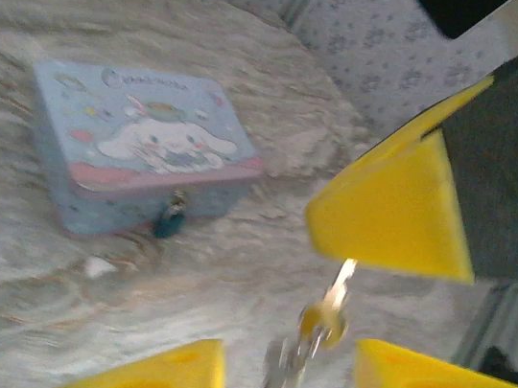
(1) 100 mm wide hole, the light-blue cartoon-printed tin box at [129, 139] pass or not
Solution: Nope
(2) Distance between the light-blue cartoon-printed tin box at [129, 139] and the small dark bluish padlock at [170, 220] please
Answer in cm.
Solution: 7.8 cm
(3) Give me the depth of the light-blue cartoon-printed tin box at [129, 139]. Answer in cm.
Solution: 29.9 cm
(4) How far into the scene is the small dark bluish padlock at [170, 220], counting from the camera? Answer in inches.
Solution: 13.2 in
